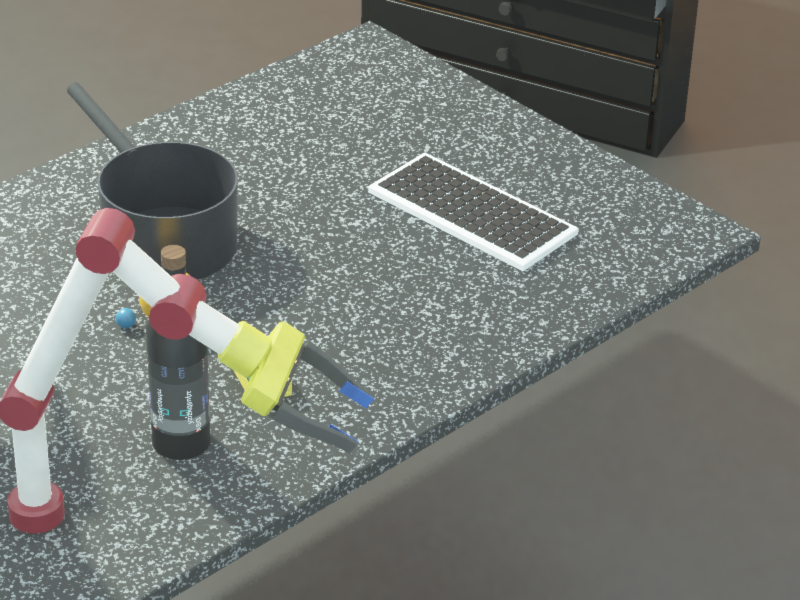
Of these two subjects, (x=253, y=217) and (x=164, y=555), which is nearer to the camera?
(x=164, y=555)

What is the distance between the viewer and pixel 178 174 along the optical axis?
336.0 cm

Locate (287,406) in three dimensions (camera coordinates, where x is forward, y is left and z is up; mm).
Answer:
(2569, 127, -120)

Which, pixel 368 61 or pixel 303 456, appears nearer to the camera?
pixel 303 456

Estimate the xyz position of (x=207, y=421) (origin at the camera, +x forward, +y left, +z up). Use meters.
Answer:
(2.926, 0.248, -0.157)

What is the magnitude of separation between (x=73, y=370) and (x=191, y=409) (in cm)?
26.2

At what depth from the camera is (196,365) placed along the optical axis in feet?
9.357

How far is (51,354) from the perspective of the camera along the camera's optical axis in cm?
264.8

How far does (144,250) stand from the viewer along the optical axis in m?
3.210

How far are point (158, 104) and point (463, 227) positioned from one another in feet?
5.303

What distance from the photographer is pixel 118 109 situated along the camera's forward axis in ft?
15.731

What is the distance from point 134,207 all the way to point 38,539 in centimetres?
71.5

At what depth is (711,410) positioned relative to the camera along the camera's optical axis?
402.5cm

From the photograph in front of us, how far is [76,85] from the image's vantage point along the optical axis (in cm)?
339.8

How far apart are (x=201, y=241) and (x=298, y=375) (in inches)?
10.67

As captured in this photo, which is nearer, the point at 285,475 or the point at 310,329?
the point at 285,475

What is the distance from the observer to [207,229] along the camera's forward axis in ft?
10.527

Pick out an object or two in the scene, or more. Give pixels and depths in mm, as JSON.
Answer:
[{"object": "pot", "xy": [169, 193], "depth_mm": 3379}, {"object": "keyboard", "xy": [474, 211], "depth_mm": 3379}]
